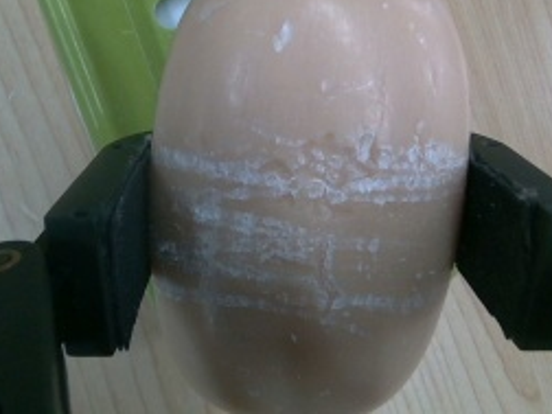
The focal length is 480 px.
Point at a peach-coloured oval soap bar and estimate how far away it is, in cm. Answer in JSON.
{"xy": [309, 141], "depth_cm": 7.4}
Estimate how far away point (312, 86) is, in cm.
7.3
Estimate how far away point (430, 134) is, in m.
0.078
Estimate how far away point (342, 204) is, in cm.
7.6
